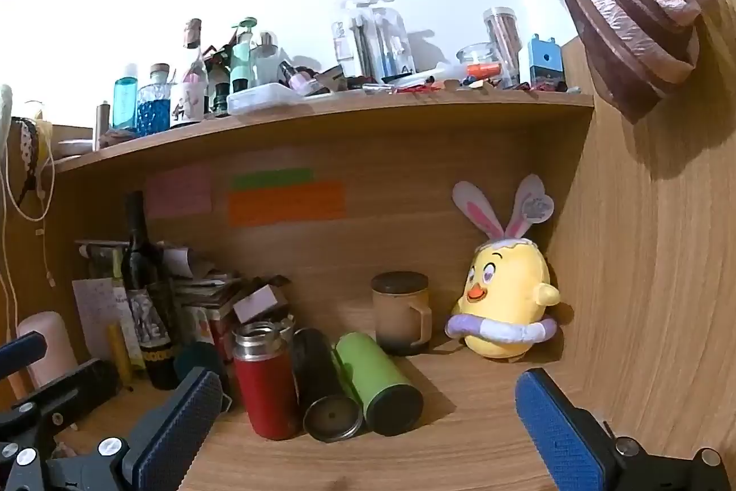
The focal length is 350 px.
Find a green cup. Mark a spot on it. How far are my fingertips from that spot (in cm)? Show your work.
Where the fingertips would meet: at (369, 371), depth ≈ 12.9 cm
Green cup: at (394, 405), depth ≈ 35.1 cm
Ahead = object depth - fingertip depth = 35.1 - 12.9 = 22.2 cm
Right of the fingertips ≈ 2.8 cm
Down from the fingertips ≈ 10.2 cm
Straight-line distance = sqrt(ahead^2 + right^2 + down^2) = sqrt(22.2^2 + 2.8^2 + 10.2^2) = 24.6 cm
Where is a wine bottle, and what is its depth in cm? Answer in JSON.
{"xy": [148, 287], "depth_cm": 41.6}
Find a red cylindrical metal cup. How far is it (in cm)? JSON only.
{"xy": [261, 351], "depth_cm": 33.6}
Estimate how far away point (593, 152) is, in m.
0.33
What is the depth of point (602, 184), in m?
0.33
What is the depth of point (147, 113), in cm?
36.1
